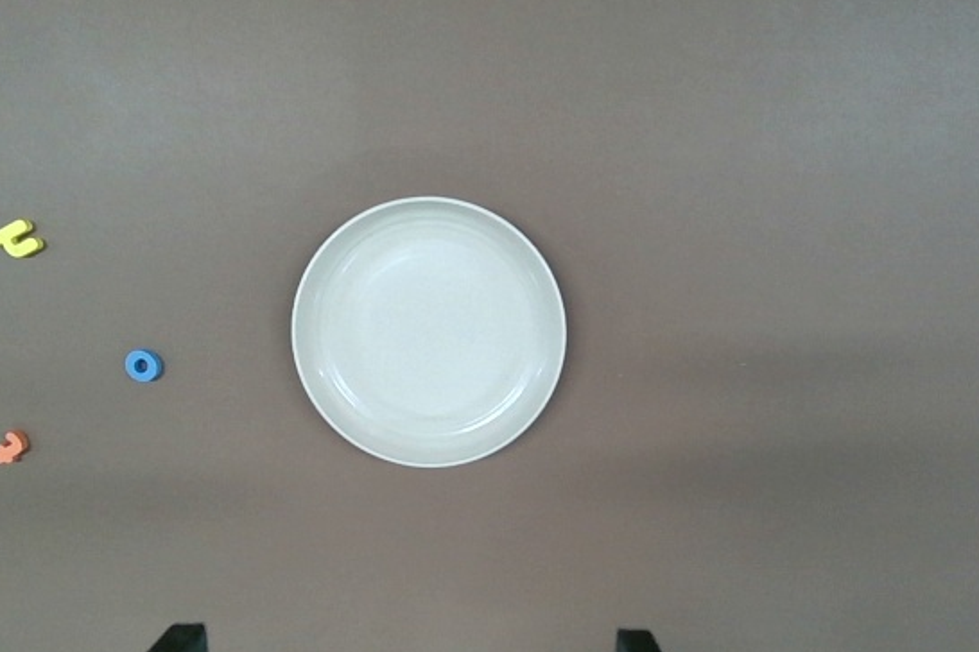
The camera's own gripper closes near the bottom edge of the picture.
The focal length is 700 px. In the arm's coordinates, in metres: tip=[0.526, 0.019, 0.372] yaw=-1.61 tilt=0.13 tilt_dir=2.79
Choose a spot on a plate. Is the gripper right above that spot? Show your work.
Plate: at (429, 321)
Spot straight below the gripper: (463, 354)
Offset right in the image ≈ -0.025 m
Offset up in the image ≈ 0.025 m
Image right, in the arm's axes = (cos(yaw), sin(yaw)) = (cos(-1.61), sin(-1.61)) = (-0.039, -0.999)
Image up, in the arm's axes = (-sin(yaw), cos(yaw)) = (0.999, -0.039)
Move = offset right * image right + offset up * image up = -0.025 * (-0.039, -0.999) + 0.025 * (0.999, -0.039) = (0.026, 0.024) m
Goal = tip + move = (0.526, 0.019) + (0.026, 0.024) = (0.552, 0.043) m
Distance to move = sqrt(0.026^2 + 0.024^2) = 0.035 m
Lined up (within 0.02 m)? 0.035 >= 0.02, so no
